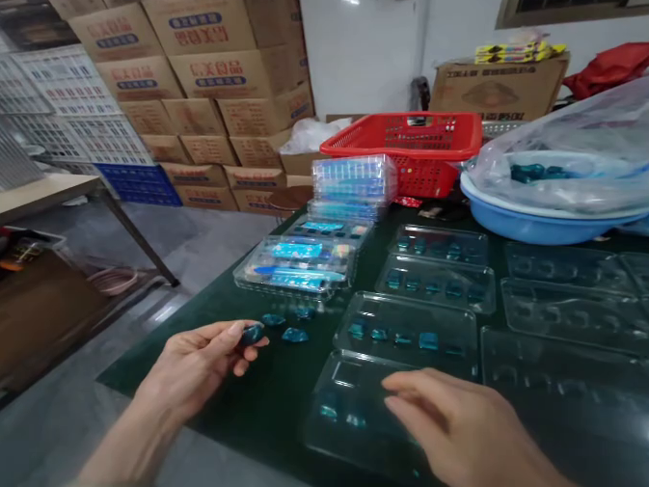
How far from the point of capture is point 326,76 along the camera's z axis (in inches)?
70.72

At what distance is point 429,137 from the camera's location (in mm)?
1125

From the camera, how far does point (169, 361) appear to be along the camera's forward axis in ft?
0.895

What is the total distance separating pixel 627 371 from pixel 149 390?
1.460ft

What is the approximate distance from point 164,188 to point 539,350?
258.5 centimetres

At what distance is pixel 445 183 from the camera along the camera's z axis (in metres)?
0.656

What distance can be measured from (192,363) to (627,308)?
1.635 feet

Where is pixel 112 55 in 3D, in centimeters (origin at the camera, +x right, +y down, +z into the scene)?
(-105.1, -124.9, 141.9)

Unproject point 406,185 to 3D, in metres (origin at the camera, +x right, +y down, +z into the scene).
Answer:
(0.178, -0.170, 0.644)

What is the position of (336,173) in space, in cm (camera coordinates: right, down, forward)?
(2.4, -18.1, 57.1)

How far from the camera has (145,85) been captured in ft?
4.885

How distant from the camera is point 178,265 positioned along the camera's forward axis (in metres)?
1.752

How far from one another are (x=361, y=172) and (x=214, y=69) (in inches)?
49.97

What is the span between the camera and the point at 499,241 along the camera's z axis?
522 mm

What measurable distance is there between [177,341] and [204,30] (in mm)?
1560

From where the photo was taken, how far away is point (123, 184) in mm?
2474

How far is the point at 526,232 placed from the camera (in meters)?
0.501
